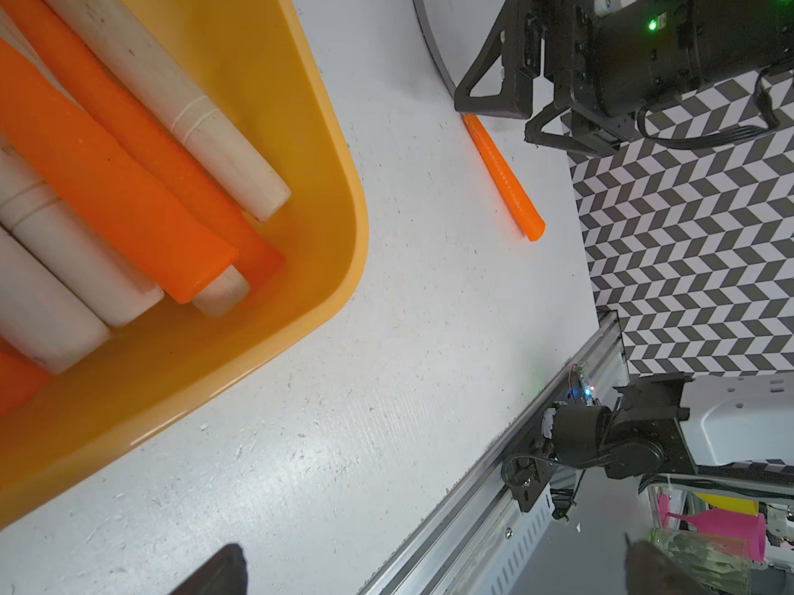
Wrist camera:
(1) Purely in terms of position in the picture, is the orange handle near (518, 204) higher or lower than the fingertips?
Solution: Higher.
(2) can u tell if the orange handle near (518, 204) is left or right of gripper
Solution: Right.
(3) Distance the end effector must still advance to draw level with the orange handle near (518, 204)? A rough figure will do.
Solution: 37 cm.
